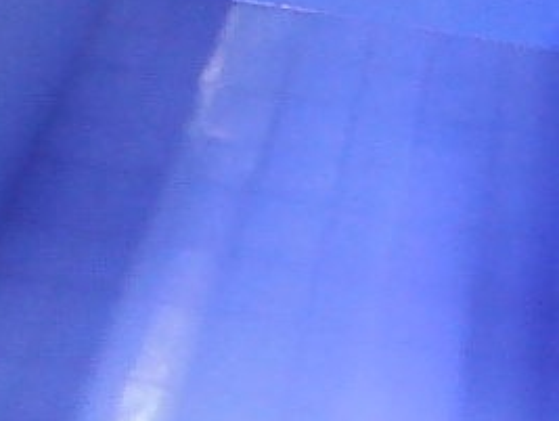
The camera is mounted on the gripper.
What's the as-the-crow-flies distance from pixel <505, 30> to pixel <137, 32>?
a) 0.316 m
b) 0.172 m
b
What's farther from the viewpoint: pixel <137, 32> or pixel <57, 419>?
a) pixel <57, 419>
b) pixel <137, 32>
b
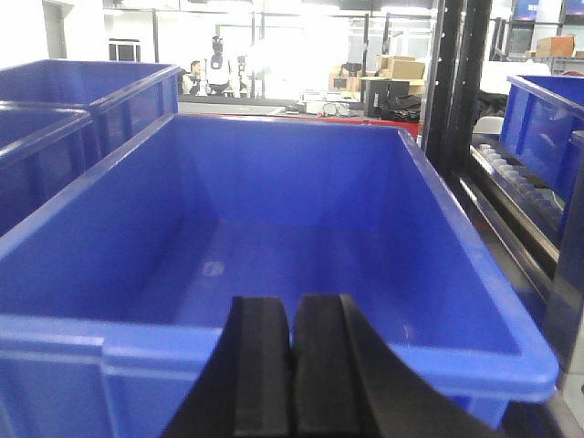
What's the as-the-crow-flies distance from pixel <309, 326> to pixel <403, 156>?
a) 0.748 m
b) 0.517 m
b
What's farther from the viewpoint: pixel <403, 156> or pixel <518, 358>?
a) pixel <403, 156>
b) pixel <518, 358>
a
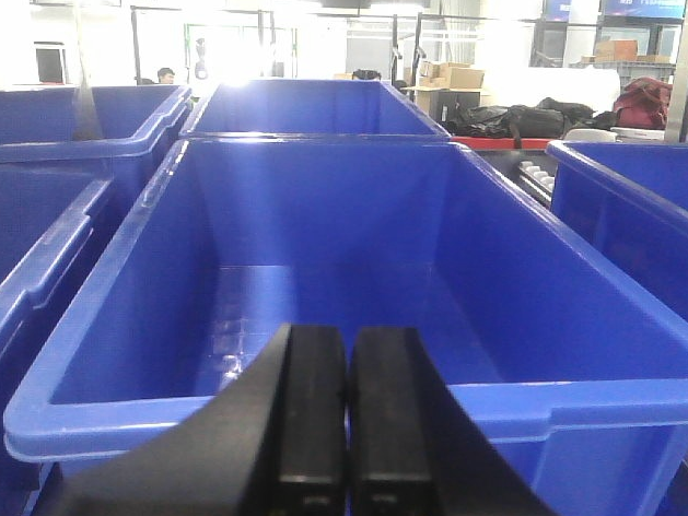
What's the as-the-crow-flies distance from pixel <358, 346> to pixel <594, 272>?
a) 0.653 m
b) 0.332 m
b
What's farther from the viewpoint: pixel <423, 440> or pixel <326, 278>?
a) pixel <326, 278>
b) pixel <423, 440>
a
